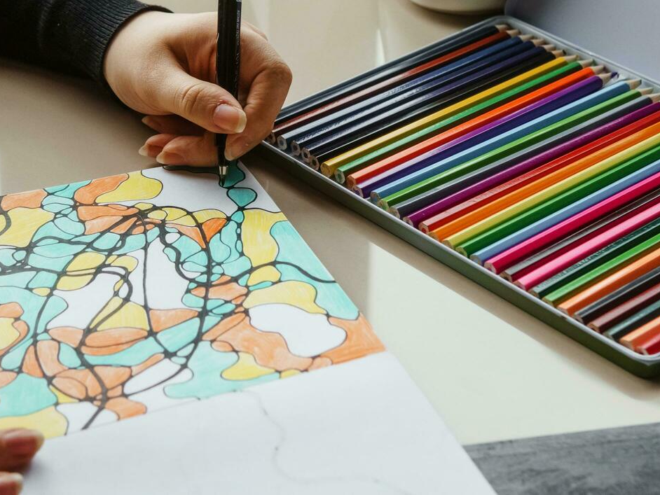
The orange colored pencil near x=556, y=175 is how far from the camera (m)? Answer in a sentence.
Answer: It's about 0.763 m away.
From the camera, how far is the pink colored pencil near x=635, y=221 (m)? Tell me briefly.
Answer: About 0.728 m.
What is the direct line distance between the orange colored pencil near x=556, y=175 and the colored pencil set near x=582, y=185 (m)? Tell me briefly.
Answer: 0.016 m or so.
